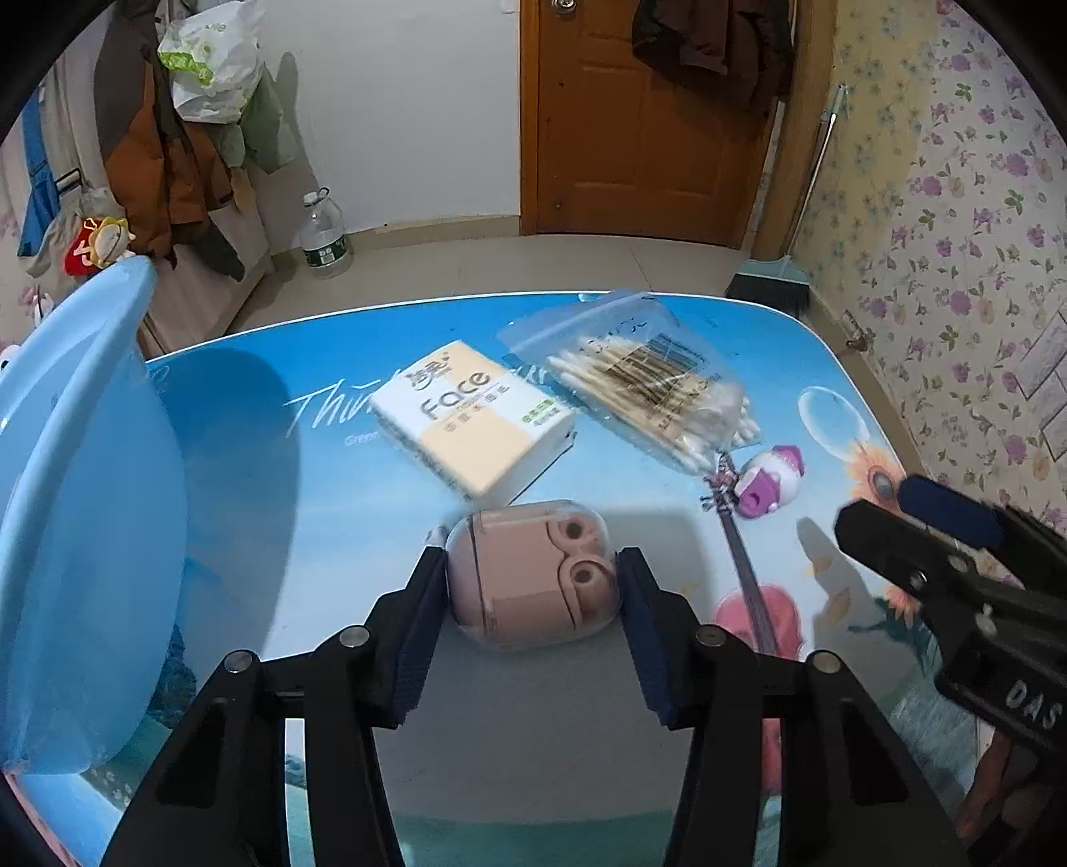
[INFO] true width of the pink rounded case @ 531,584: 0.04 meters
